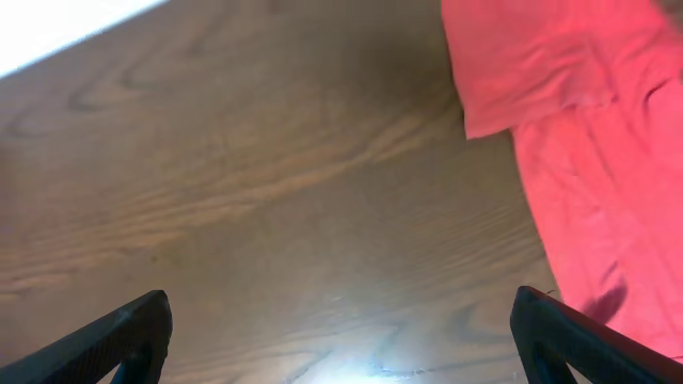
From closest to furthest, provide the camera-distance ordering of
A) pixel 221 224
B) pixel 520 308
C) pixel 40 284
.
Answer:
pixel 520 308, pixel 221 224, pixel 40 284

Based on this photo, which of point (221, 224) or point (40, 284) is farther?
point (40, 284)

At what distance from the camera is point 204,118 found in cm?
45.6

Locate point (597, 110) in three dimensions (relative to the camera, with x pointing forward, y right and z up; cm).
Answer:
(35.9, 27.1, 8.4)

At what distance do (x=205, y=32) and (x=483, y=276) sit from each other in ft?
1.549

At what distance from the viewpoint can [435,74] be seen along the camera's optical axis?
0.407m

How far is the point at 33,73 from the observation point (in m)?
0.528

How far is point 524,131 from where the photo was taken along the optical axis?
1.220 feet

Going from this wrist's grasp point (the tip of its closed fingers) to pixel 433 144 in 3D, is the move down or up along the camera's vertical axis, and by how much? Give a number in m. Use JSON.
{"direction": "up", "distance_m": 0.087}

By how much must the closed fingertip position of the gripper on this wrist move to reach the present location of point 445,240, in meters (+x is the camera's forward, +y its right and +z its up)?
(0.279, 0.116, -0.019)

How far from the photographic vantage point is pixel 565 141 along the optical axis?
0.361 meters

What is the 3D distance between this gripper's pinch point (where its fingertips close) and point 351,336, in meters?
0.308

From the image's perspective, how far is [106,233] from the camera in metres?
0.457

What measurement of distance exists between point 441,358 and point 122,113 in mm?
514

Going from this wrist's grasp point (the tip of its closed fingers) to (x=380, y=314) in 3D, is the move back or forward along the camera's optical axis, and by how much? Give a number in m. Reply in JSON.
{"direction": "forward", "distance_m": 0.279}

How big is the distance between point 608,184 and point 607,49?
0.145 meters

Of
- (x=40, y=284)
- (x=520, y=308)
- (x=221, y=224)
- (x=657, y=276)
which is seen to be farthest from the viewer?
(x=40, y=284)

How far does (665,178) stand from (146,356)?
1.475ft

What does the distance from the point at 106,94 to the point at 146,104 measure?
73 millimetres

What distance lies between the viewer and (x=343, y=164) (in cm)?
41.1

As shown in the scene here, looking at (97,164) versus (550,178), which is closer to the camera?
(550,178)

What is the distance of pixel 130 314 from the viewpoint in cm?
7.8

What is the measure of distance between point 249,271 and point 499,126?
1.084ft

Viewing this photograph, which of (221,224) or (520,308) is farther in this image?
(221,224)

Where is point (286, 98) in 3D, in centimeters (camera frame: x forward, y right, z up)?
(43.9, -6.6, 11.6)

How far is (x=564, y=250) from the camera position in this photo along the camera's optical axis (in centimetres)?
34.7

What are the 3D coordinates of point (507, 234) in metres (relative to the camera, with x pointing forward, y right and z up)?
(0.363, 0.178, -0.046)
